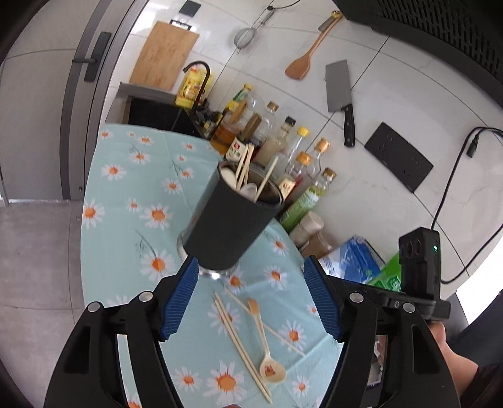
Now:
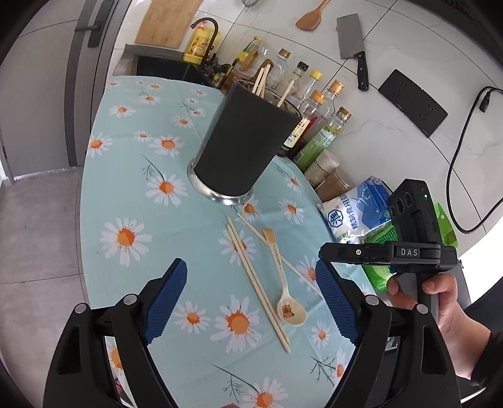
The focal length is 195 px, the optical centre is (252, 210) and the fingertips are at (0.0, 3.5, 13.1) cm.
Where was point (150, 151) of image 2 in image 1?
[141, 224]
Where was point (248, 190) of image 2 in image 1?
[234, 263]
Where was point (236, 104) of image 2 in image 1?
[220, 199]
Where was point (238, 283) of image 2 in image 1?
[225, 350]
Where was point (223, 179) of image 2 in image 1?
[211, 255]
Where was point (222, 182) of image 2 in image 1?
[209, 258]
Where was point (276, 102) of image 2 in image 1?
[259, 183]
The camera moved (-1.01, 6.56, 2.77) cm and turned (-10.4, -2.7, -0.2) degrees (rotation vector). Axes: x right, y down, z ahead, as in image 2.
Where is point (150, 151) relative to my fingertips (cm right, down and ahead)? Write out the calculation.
Same point in image 1: (141, 224)
Lens distortion: too large to triangulate
Estimated depth ≈ 28.0 cm
Right of the camera ≈ -17.0 cm
Down from the camera ≈ -9.7 cm
From the fingertips = (right, down, depth) - fingertips = (-17.0, -9.7, 28.0) - (0.0, 3.5, 13.1) = (-17.0, -13.2, 14.9) cm
Between the fingers? no
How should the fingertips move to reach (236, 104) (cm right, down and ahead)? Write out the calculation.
Same point in image 1: (220, 199)
Lens distortion: too large to triangulate
Estimated depth ≈ 20.0 cm
Right of the camera ≈ -1.8 cm
Down from the camera ≈ -12.1 cm
From the fingertips = (right, down, depth) - fingertips = (-1.8, -12.1, 20.0) - (0.0, 3.5, 13.1) = (-1.8, -15.6, 6.9) cm
Between the fingers? no
